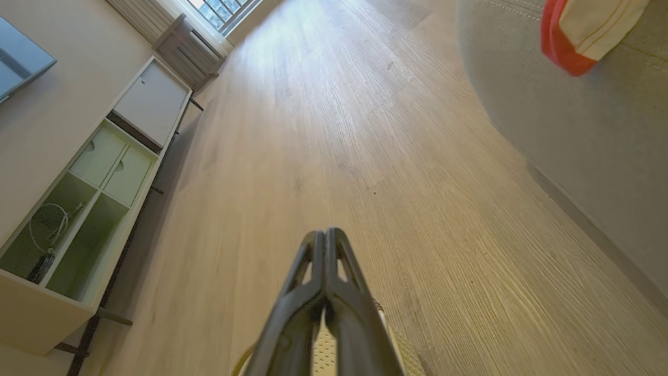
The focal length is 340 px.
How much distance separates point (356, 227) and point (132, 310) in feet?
3.663

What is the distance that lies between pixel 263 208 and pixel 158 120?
1396 mm

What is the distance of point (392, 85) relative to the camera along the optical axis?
1.081 m

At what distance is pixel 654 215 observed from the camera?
0.237 meters

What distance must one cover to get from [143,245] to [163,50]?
2418mm

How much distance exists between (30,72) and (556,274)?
8.491ft

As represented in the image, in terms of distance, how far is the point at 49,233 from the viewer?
4.584 feet

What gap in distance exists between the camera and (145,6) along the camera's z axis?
325.0 cm

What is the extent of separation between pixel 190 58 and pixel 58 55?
50.97 inches

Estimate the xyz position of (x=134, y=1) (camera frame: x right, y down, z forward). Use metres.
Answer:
(-1.965, -1.840, 3.221)

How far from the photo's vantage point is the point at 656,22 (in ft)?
0.633

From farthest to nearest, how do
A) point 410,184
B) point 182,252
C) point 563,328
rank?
point 182,252 > point 410,184 > point 563,328

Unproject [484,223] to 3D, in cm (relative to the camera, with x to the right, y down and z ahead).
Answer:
(26.4, 6.3, 60.3)

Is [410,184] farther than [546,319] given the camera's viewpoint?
Yes

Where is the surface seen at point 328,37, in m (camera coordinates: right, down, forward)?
(-0.030, -0.797, 1.797)

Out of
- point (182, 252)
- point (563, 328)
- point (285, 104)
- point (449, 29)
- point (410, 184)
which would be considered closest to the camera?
point (563, 328)

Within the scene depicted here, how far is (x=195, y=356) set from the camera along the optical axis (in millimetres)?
913

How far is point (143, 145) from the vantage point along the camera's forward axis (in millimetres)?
1869

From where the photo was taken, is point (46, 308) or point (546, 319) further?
point (46, 308)

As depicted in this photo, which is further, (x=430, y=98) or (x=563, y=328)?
(x=430, y=98)

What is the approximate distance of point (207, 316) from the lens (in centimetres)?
98.5

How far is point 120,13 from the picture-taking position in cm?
326.3

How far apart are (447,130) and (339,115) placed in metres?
0.476
